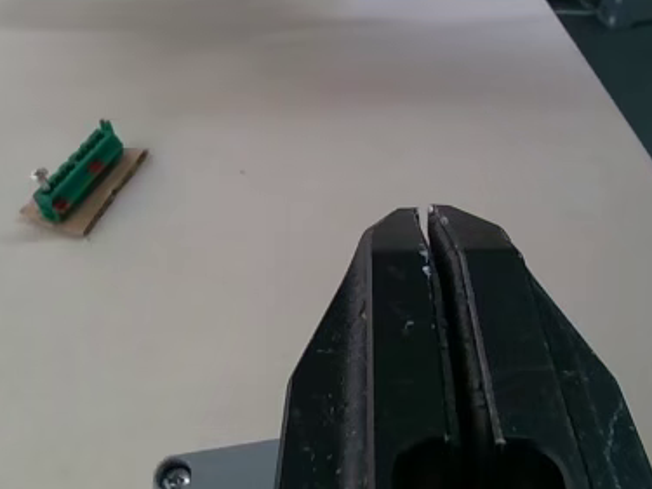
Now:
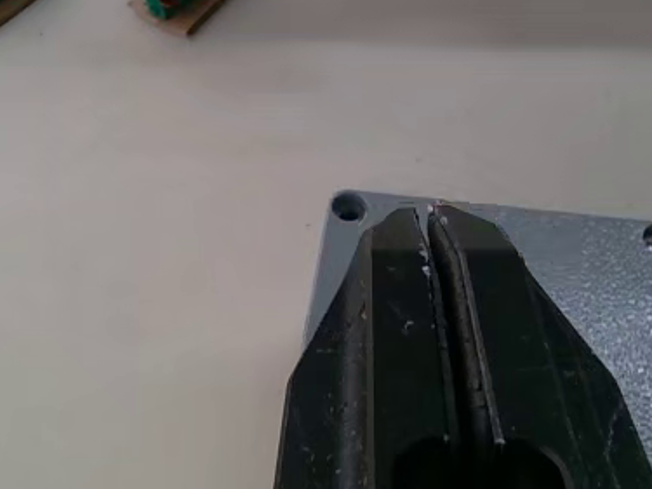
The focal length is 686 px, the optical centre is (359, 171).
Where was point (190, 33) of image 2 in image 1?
[86, 233]
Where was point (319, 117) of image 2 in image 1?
[221, 301]
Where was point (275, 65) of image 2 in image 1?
[173, 253]
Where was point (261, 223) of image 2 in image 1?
[178, 422]
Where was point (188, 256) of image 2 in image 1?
[109, 471]
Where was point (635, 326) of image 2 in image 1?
out of view
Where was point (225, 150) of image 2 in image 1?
[133, 350]
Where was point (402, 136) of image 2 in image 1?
[303, 307]
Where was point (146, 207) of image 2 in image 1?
[61, 426]
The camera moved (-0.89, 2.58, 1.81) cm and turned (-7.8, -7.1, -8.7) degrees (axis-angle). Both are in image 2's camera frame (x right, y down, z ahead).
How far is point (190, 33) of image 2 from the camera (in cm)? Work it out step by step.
Same point in image 1: (86, 233)
Lens distortion: small
With the camera's turn undone = (86, 233) rotated by (7.8, 7.1, 8.7) degrees = (181, 105)
Disparity in y = 105 − 33 = 72 px
Pixels from centre = 105 − 171 = -66 px
Depth = (focal length × move down − pixels from centre × move ahead) / disparity = (686 × 2.58 − (-66) × 1.81) / 72 = (1769.88 − (-119.46)) / 72 = 1889.34 / 72 = 26.2 cm
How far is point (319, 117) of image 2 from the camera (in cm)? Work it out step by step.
Same point in image 1: (221, 301)
Lens distortion: small
With the camera's turn undone = (221, 301) rotated by (7.8, 7.1, 8.7) degrees = (298, 190)
Disparity in y = 190 − 117 = 73 px
Pixels from centre = 190 − 171 = 19 px
Depth = (focal length × move down − pixels from centre × move ahead) / disparity = (686 × 2.58 − 19 × 1.81) / 73 = (1769.88 − 34.39) / 73 = 1735.49 / 73 = 23.8 cm
